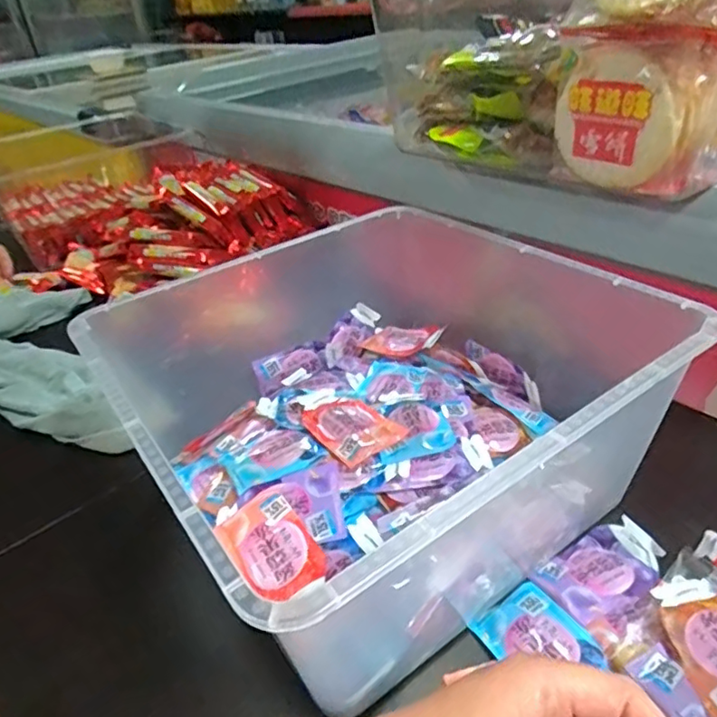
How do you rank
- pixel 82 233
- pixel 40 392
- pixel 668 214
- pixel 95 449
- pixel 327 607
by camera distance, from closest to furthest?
pixel 327 607
pixel 668 214
pixel 95 449
pixel 40 392
pixel 82 233

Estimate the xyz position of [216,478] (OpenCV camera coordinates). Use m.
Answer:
(-0.095, 0.081, 0.392)

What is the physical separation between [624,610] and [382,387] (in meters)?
0.214

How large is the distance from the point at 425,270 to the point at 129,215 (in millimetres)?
467

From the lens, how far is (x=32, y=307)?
2.279 ft

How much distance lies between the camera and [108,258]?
786mm

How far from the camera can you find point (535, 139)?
1.414 ft

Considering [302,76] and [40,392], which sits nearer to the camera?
[40,392]

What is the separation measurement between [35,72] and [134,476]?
2.371 m

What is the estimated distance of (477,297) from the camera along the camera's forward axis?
596mm

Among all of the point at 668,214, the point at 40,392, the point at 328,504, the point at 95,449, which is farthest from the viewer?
the point at 40,392

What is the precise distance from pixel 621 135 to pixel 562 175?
0.188 feet

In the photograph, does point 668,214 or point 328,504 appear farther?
point 668,214

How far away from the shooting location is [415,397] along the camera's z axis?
42.7 centimetres

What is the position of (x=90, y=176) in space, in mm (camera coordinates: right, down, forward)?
(-477, -324, 1037)

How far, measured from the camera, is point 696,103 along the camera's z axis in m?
0.348

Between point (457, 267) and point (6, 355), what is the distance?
19.34 inches

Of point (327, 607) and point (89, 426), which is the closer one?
point (327, 607)

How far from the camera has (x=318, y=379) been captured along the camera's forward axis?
46.6 cm

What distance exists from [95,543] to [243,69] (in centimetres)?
112.9

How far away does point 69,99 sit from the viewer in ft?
5.709

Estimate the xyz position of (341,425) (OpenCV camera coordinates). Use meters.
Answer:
(-0.011, 0.046, 0.393)

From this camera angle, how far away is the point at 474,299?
0.598 meters
